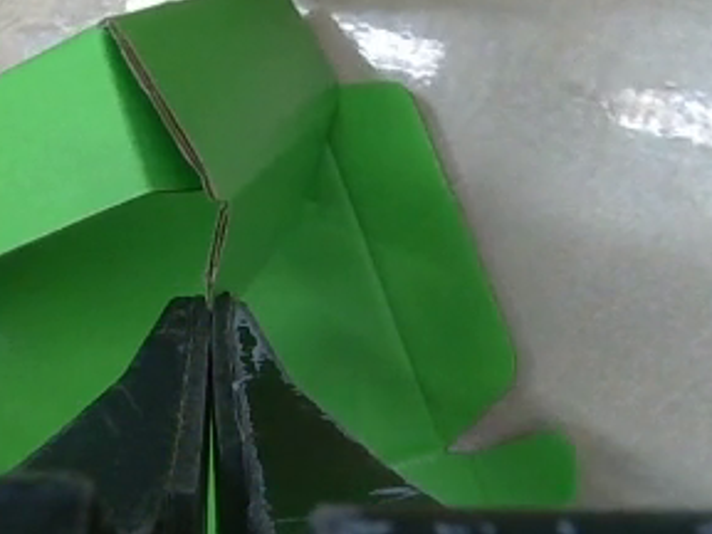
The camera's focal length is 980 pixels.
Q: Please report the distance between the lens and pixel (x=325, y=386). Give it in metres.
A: 0.204 m.
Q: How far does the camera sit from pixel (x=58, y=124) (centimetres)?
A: 12.5 cm.
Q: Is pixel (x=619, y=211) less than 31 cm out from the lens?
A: Yep.
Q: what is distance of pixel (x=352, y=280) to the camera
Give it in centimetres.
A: 20.0 cm.
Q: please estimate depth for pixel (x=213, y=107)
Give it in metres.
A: 0.137 m.
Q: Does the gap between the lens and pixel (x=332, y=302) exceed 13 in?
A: Nope.
